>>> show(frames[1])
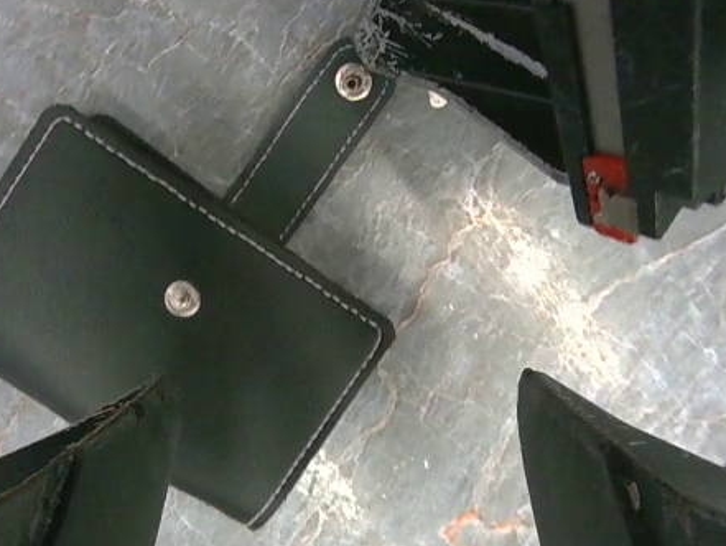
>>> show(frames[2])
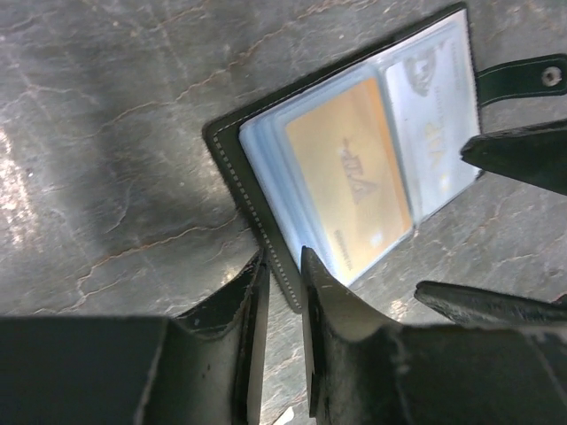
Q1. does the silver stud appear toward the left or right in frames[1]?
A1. left

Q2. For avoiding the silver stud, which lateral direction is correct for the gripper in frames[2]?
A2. left

